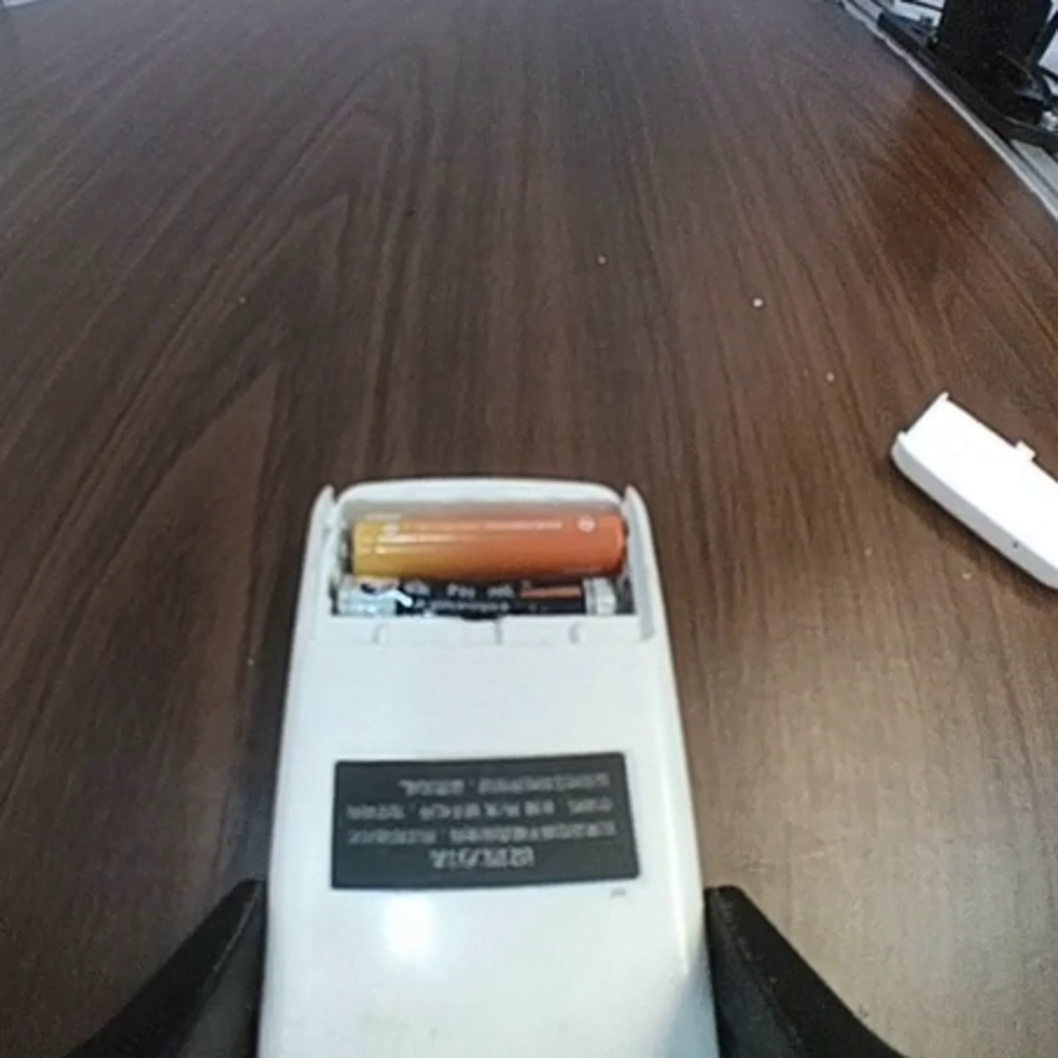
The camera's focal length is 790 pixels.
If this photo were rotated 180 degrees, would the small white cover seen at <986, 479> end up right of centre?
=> no
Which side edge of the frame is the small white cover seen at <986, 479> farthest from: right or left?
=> left
